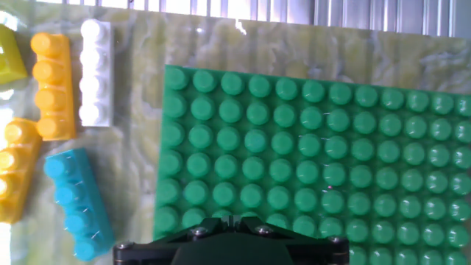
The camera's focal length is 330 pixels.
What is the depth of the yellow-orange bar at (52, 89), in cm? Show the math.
Real span ≈ 12.1 cm
Endpoints: (49, 34), (56, 140)
Span in pixels = √((56 − 49)² + (140 − 34)²) = 106 px
Depth = focal length × real span / span in pixels = 330 × 12.1 / 106 = 37.7 cm
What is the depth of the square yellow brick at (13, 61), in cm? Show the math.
Real span ≈ 6.1 cm
Endpoints: (13, 32), (13, 80)
Span in pixels = 80 − 32 = 48 px
Depth = focal length × real span / span in pixels = 330 × 6.1 / 48 = 41.9 cm
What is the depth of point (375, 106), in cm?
39.9
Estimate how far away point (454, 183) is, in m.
0.405
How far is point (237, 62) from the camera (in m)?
0.440
